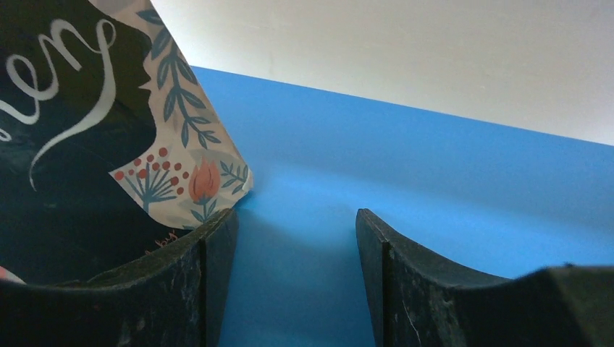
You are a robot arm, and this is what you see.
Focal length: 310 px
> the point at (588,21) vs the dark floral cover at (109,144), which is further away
the point at (588,21)
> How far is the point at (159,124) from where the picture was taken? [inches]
4.3 inches
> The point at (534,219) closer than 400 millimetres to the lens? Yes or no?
yes
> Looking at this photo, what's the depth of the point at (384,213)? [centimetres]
16.3 centimetres
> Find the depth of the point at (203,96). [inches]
4.6 inches
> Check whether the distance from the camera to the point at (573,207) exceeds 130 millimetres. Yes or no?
yes
